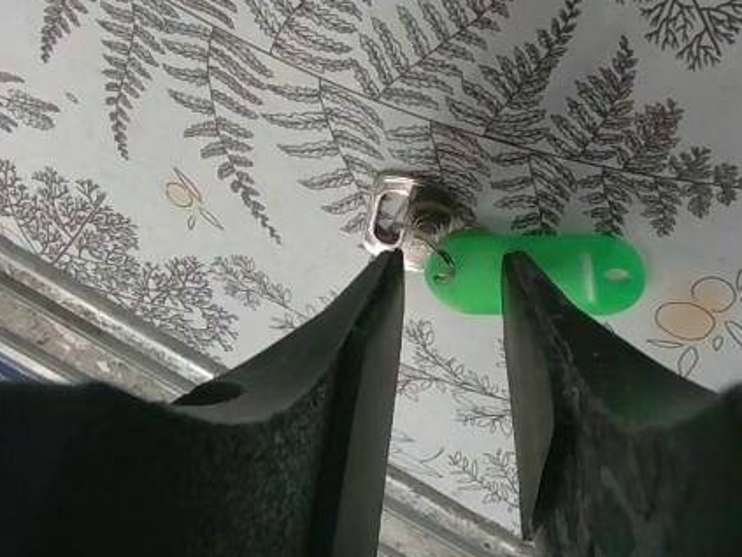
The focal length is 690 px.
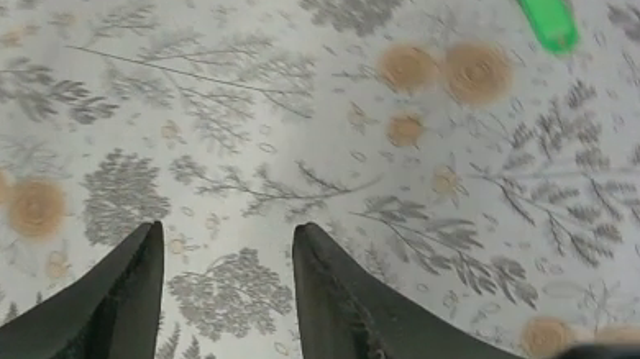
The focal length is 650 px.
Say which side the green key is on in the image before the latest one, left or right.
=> right
